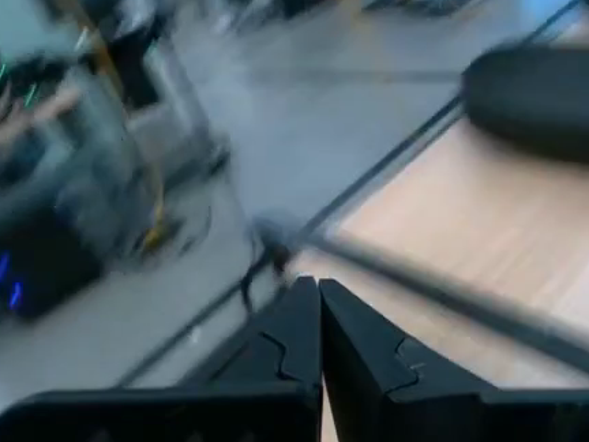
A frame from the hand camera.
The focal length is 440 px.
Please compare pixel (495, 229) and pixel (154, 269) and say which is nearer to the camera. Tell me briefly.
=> Closer: pixel (495, 229)
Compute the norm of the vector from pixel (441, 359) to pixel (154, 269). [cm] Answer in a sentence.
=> It comes to 230 centimetres.
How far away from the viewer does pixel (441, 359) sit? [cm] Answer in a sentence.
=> It's roughly 7 centimetres from the lens.
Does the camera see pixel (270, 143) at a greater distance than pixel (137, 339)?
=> Yes.
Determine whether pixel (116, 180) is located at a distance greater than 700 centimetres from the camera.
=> No.
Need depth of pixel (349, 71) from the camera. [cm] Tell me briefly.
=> 350 centimetres.
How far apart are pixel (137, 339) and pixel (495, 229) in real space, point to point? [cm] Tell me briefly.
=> Around 189 centimetres, point to point.
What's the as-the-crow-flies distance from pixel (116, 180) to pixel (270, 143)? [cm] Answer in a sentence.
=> I'd say 104 centimetres.
